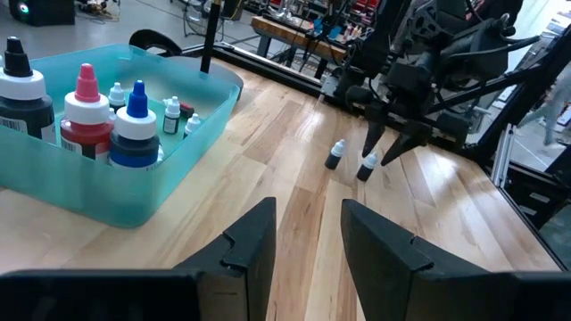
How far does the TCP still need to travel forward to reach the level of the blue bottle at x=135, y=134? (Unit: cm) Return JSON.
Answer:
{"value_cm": 11.0}
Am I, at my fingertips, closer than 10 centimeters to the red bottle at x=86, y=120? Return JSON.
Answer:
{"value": false}
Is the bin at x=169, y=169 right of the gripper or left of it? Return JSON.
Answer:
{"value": "left"}
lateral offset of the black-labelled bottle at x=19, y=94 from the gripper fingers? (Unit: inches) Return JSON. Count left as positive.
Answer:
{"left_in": 8.5}
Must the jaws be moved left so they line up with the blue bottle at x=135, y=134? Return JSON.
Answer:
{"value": true}
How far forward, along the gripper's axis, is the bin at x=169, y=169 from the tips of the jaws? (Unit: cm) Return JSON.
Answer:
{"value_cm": 15.2}
